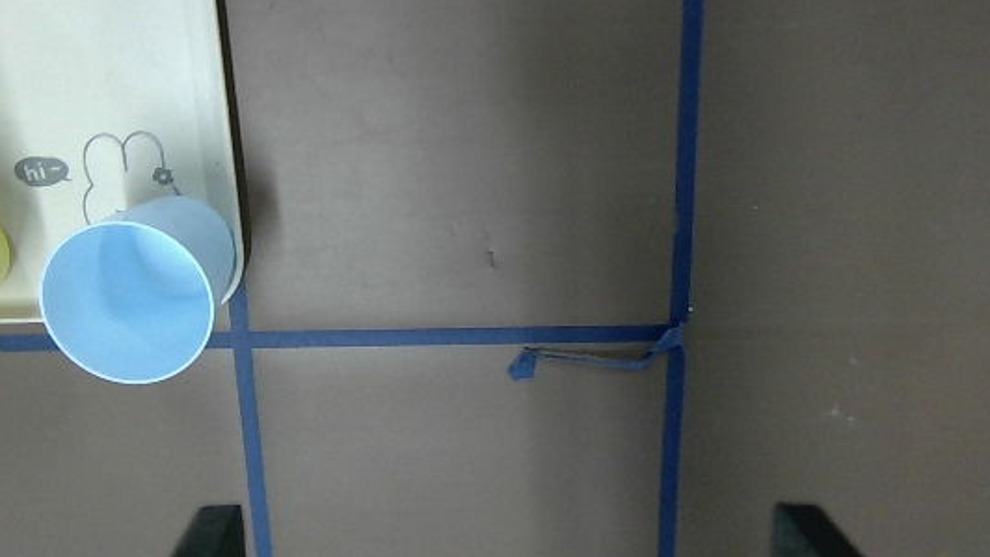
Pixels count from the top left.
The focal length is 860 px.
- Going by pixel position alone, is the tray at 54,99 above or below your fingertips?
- Above
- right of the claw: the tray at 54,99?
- No
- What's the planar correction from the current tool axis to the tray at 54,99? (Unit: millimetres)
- Left 215 millimetres / up 82 millimetres
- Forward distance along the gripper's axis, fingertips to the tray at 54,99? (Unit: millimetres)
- Approx. 288 millimetres
